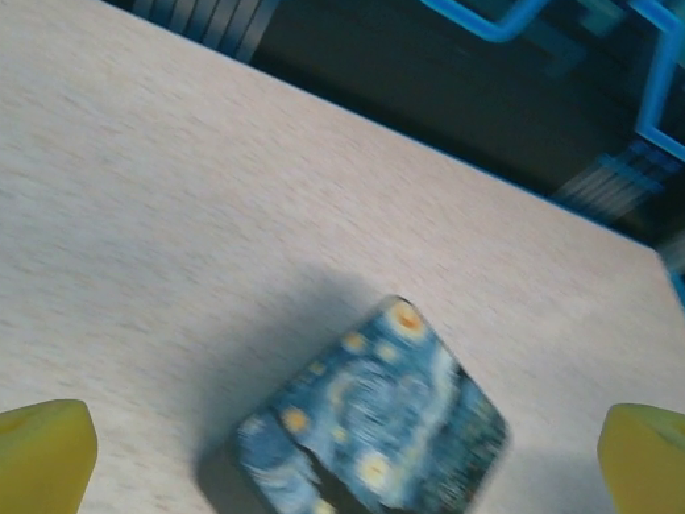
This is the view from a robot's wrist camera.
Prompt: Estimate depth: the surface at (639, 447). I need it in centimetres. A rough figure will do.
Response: 8 cm

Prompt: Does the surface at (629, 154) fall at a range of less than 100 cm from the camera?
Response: yes

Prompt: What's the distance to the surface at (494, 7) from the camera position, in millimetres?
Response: 523 mm

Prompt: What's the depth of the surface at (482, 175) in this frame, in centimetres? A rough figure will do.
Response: 68 cm

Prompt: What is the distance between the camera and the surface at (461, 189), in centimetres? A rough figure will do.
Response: 64 cm

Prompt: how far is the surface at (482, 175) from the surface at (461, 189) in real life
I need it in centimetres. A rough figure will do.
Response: 6 cm

